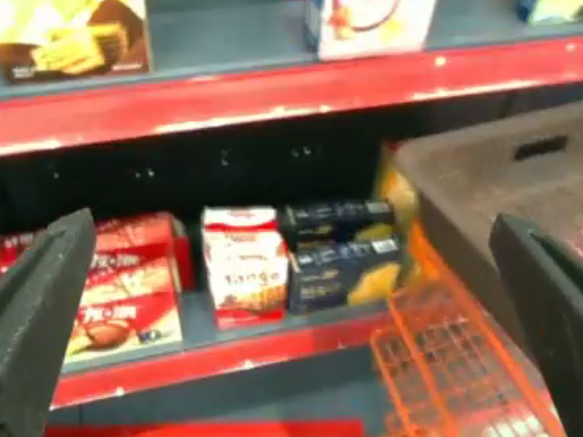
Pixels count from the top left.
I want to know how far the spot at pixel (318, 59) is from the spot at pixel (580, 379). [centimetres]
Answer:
About 36.3 centimetres, straight-line.
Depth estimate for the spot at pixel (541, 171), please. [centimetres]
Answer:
About 54.4 centimetres.
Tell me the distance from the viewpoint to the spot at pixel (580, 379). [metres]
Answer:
Approximately 0.091 metres.
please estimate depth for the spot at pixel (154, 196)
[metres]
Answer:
Depth: 0.785 metres.
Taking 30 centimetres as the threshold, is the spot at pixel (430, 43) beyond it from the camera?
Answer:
Yes.
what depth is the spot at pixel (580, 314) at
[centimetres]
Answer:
That's 9.2 centimetres.
